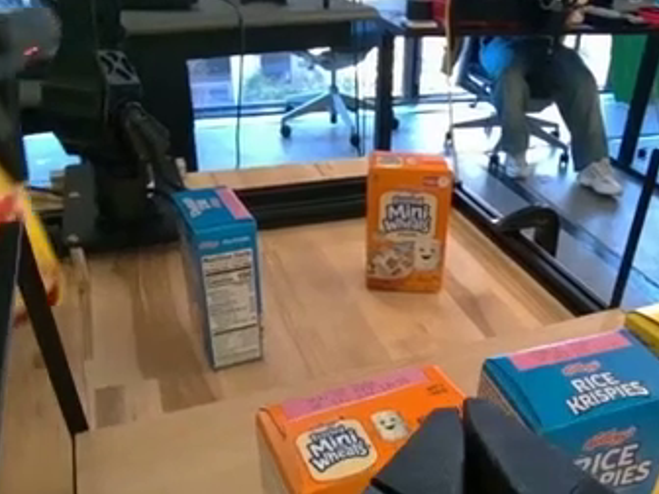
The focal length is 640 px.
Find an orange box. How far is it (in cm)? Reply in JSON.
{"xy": [412, 177], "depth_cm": 55.1}
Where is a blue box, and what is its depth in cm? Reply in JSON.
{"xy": [591, 391], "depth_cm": 23.9}
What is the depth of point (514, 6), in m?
2.385
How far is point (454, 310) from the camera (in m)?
0.586
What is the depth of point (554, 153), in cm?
369.6
